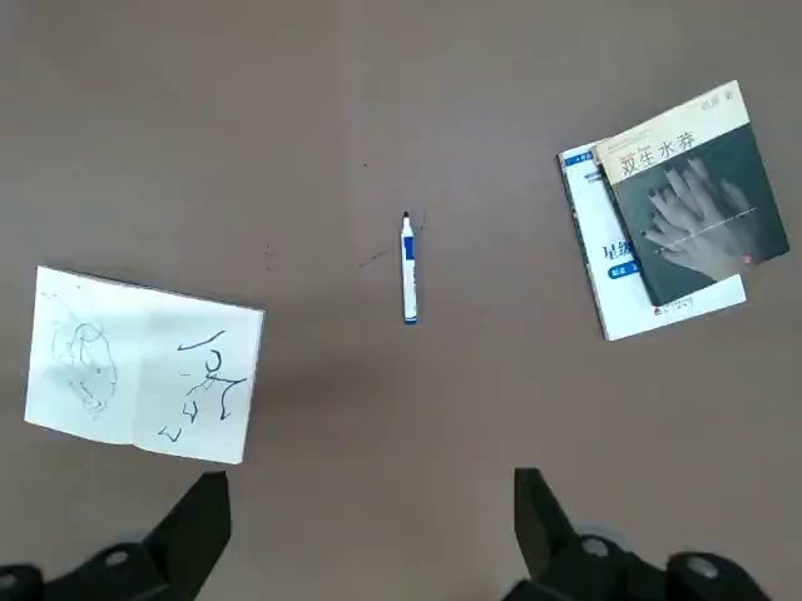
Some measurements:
> if the hand moves 100 cm straight ahead, does it still fall short of the marker seen at (409, 269)
Yes or no?
no
> left/right + up/down from the tool axis to the marker seen at (409, 269)
(Unit: centimetres) Reply in plain English.
The offset is 1.5 cm to the right and 4.4 cm up.
